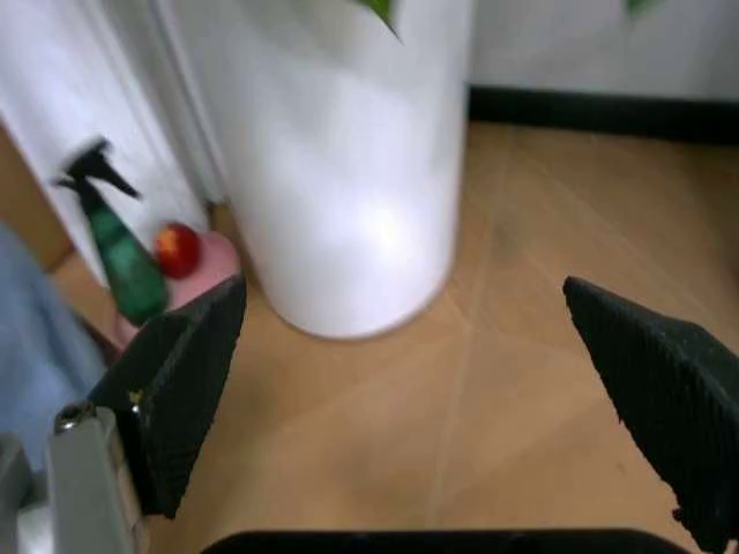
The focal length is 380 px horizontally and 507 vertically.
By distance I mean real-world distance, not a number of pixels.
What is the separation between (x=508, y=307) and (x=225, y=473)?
41.9 cm

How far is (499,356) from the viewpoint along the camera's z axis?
49.5cm

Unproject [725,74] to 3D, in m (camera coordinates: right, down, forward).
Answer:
(0.613, -0.259, 0.611)

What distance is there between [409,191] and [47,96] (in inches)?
20.88

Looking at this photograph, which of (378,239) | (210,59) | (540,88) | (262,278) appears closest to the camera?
(210,59)

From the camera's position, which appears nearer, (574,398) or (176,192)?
(574,398)

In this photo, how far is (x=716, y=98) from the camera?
631mm

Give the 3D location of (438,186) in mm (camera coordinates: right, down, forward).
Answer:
(93, -86, 457)

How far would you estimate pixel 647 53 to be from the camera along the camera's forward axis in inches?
25.24

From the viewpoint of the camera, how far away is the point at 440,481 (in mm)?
419

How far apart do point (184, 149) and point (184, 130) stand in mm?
25

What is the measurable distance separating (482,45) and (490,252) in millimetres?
361

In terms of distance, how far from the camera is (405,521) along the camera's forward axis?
40.3 centimetres

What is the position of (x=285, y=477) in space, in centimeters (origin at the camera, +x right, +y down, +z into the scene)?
(-9.4, 18.0, 44.6)

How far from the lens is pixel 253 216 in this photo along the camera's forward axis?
46.4cm

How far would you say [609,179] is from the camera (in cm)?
65.2

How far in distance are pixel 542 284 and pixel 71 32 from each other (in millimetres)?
712

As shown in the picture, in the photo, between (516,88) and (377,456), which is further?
(516,88)

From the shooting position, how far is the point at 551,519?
38.5 centimetres

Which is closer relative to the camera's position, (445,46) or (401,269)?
(445,46)

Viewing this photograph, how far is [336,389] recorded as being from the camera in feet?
1.644

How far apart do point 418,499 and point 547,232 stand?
1.287 ft

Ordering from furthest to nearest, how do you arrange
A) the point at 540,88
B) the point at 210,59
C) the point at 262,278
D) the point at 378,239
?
the point at 540,88 → the point at 262,278 → the point at 378,239 → the point at 210,59
